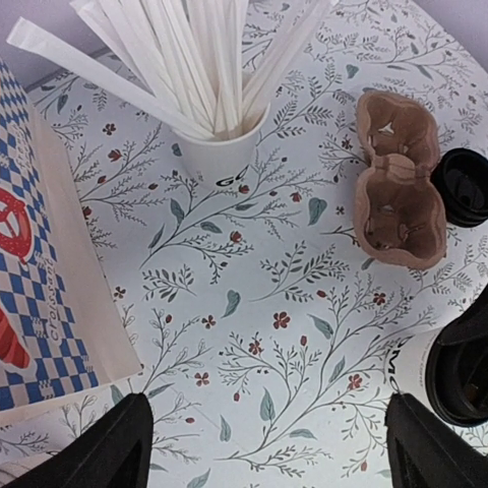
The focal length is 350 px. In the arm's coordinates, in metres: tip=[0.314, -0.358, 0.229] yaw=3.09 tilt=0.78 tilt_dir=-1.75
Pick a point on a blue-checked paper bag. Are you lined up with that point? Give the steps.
Blue-checked paper bag: at (17, 350)
Spot straight below the gripper: (240, 371)
Offset right in the picture: about -0.114 m
Offset up in the picture: about 0.010 m
Picture right, in the arm's axes = (cos(yaw), sin(yaw)) = (cos(3.09), sin(3.09)) = (-0.999, 0.052)
Picture up, in the arm's axes = (-sin(yaw), cos(yaw)) = (-0.052, -0.999)
Move = offset right * picture right + offset up * picture up = -0.114 * (-0.999, 0.052) + 0.010 * (-0.052, -0.999) = (0.113, -0.016) m
Target = tip + move = (0.314, -0.358) + (0.113, -0.016) = (0.427, -0.374) m
Distance to move = sqrt(0.113^2 + (-0.016)^2) = 0.114 m
Lined up (within 0.02 m)? 0.114 >= 0.02, so no
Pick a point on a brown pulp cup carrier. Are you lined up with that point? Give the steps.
Brown pulp cup carrier: at (399, 205)
Spot straight below the gripper: (240, 371)
Offset right in the picture: about 0.170 m
Offset up in the picture: about 0.171 m
Picture right, in the arm's axes = (cos(yaw), sin(yaw)) = (cos(3.09), sin(3.09)) = (-0.999, 0.052)
Picture up, in the arm's axes = (-sin(yaw), cos(yaw)) = (-0.052, -0.999)
Move = offset right * picture right + offset up * picture up = 0.170 * (-0.999, 0.052) + 0.171 * (-0.052, -0.999) = (-0.179, -0.162) m
Target = tip + move = (0.314, -0.358) + (-0.179, -0.162) = (0.135, -0.520) m
Distance to move = sqrt((-0.179)^2 + (-0.162)^2) = 0.241 m
Lined up (within 0.02 m)? 0.241 >= 0.02, so no
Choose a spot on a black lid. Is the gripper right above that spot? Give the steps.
Black lid: at (469, 183)
Spot straight below the gripper: (240, 371)
Offset right in the picture: about 0.258 m
Offset up in the picture: about 0.196 m
Picture right, in the arm's axes = (cos(yaw), sin(yaw)) = (cos(3.09), sin(3.09)) = (-0.999, 0.052)
Picture up, in the arm's axes = (-sin(yaw), cos(yaw)) = (-0.052, -0.999)
Move = offset right * picture right + offset up * picture up = 0.258 * (-0.999, 0.052) + 0.196 * (-0.052, -0.999) = (-0.268, -0.182) m
Target = tip + move = (0.314, -0.358) + (-0.268, -0.182) = (0.046, -0.540) m
Distance to move = sqrt((-0.268)^2 + (-0.182)^2) = 0.324 m
Lined up (within 0.02 m)? 0.324 >= 0.02, so no
